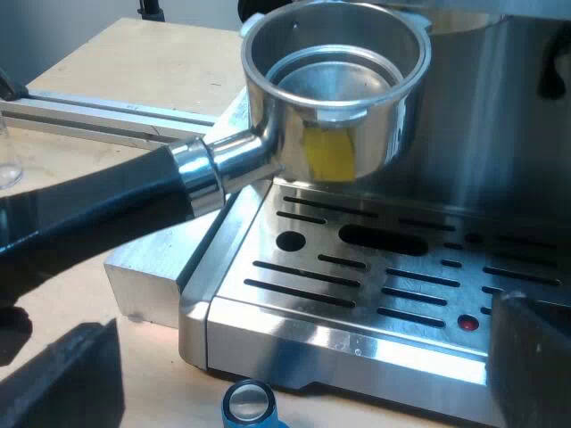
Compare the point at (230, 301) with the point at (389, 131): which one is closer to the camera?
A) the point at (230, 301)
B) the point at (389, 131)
B
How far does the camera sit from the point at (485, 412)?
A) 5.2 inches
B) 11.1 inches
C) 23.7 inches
B
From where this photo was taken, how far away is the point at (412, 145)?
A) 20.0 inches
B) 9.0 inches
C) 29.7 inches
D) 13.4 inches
D
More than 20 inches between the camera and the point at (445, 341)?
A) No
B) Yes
A
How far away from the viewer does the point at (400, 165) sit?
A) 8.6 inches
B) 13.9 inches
B
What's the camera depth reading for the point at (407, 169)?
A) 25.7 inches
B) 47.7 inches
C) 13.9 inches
C
